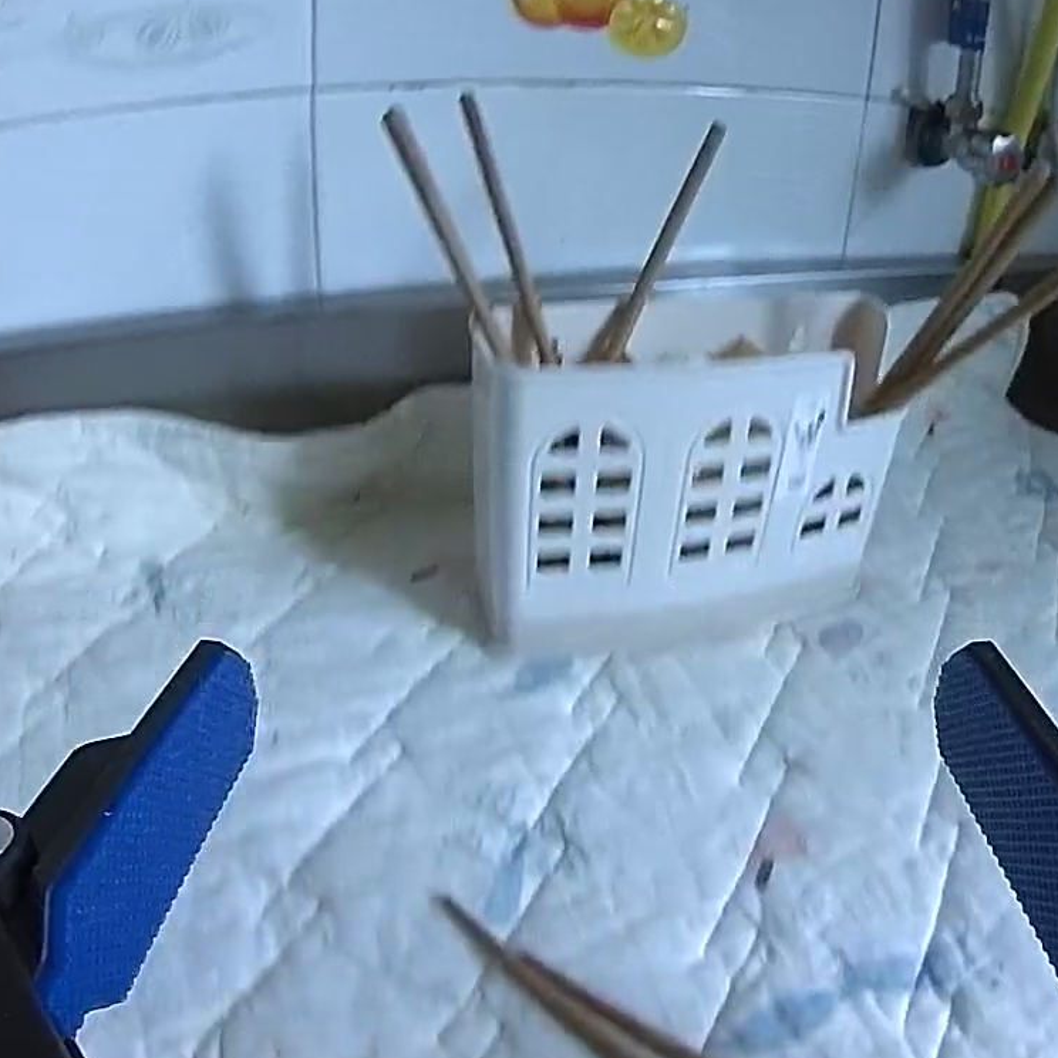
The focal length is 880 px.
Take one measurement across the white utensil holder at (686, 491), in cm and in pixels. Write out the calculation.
Real size ~ 15.1 cm
Edges: (697, 300), (707, 631)
Size in the image = sqrt((707 - 697)**2 + (631 - 300)**2) = 331 px
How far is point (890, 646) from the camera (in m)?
0.395
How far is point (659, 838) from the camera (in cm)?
29.6
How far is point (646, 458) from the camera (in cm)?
34.1
